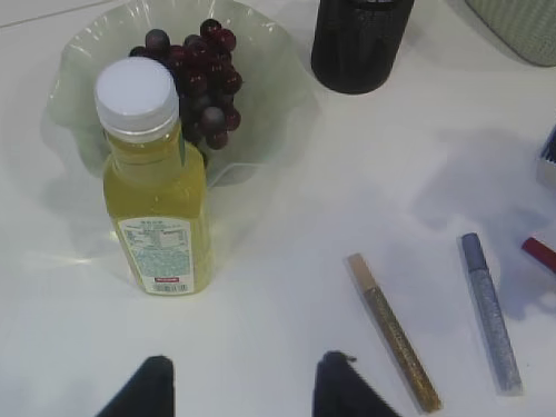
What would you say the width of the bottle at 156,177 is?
~5.9 cm

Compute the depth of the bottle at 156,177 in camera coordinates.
~30.5 cm

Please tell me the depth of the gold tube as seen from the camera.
~39.5 cm

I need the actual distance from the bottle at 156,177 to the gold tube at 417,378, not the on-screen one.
~23.8 cm

